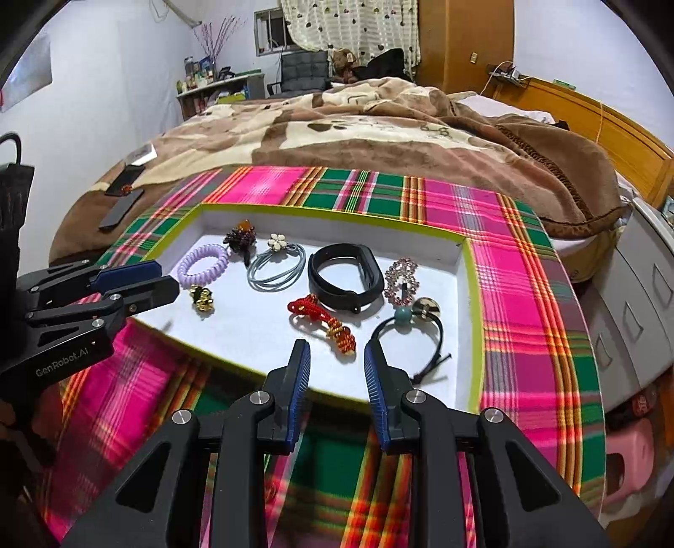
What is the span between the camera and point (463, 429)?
0.065 meters

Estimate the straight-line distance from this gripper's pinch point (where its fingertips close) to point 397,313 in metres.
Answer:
0.065

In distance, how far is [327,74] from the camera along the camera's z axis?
5.852 ft

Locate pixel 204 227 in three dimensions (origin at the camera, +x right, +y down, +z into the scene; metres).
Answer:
(-0.152, -0.064, 0.269)

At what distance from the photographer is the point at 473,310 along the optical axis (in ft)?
0.520

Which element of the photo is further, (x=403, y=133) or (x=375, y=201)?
(x=403, y=133)

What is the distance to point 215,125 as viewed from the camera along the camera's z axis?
0.824 metres

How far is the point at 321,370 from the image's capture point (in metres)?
0.160

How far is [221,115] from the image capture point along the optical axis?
1008 millimetres

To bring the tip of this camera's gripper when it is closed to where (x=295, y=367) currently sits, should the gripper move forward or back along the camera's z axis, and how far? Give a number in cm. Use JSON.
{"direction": "back", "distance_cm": 3.3}

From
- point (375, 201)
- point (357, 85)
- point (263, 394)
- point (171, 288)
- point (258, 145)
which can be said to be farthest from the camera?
point (357, 85)

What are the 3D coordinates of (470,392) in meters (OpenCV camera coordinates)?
(0.076, 0.062, 0.123)

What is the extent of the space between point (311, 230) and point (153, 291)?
0.495ft

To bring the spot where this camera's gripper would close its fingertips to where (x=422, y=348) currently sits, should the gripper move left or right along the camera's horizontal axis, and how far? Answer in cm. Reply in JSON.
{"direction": "right", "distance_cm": 5.9}

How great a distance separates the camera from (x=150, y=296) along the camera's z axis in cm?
12.8

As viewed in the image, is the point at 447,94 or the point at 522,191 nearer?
the point at 522,191

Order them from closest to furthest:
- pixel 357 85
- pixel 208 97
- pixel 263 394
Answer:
pixel 263 394 < pixel 357 85 < pixel 208 97

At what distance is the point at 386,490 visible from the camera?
0.355 feet

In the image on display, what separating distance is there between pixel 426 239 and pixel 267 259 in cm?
14.3

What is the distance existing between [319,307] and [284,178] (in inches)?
9.81

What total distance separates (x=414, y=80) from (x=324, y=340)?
2.633 metres

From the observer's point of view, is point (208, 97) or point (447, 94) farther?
point (208, 97)

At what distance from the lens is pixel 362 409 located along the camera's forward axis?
13.4 cm

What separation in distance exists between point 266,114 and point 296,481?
3.696 ft

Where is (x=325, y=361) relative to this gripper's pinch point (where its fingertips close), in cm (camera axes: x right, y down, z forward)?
(-0.7, 1.5, 3.5)

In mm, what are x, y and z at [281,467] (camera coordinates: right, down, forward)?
(-31, 106, 119)
